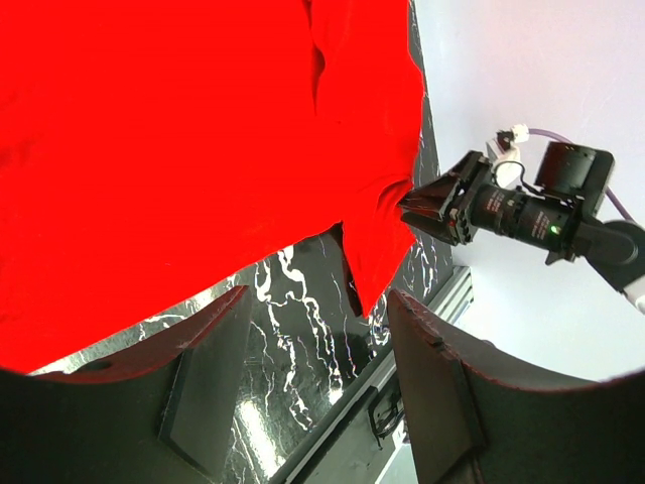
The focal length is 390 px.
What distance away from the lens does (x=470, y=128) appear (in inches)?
27.44

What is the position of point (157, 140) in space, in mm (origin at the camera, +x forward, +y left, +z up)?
(288, 122, 77)

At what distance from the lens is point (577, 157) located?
42.5 centimetres

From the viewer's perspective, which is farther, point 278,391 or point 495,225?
point 495,225

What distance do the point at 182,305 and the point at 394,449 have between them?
42.3cm

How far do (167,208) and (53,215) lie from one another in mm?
75

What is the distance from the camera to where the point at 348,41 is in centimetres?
45.3

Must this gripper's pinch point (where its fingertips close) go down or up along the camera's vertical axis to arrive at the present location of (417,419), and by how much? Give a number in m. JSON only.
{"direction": "down", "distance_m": 0.026}

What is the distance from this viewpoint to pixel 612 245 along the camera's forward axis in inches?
15.44

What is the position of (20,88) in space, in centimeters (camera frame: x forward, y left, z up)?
(22.3, 17.4, 9.0)

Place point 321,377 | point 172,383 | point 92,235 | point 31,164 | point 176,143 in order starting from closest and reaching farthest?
point 172,383 → point 31,164 → point 92,235 → point 176,143 → point 321,377

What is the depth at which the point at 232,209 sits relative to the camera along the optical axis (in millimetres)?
342

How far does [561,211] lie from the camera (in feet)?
1.435

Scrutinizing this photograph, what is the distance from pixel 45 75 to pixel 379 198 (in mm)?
377

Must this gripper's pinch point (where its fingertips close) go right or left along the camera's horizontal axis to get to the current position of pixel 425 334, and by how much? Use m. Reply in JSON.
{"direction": "right", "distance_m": 0.027}

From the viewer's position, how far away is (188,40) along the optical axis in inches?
11.97

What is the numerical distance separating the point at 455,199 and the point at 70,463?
1.621ft

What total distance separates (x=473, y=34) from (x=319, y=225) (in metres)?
0.453

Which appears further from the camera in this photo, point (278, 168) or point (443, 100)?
point (443, 100)

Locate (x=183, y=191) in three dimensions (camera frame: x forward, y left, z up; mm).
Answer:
(306, 109, 43)

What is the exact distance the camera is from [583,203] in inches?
16.80

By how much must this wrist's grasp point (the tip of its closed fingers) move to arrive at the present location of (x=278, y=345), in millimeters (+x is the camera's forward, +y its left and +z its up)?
(246, 44, -81)

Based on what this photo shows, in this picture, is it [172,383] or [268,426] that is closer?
[172,383]

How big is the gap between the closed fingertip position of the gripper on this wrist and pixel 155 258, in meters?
0.187

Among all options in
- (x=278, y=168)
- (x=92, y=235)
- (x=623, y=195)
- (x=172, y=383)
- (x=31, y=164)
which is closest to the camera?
(x=172, y=383)

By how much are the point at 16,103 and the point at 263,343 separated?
0.863 ft

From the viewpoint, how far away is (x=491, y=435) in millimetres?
59
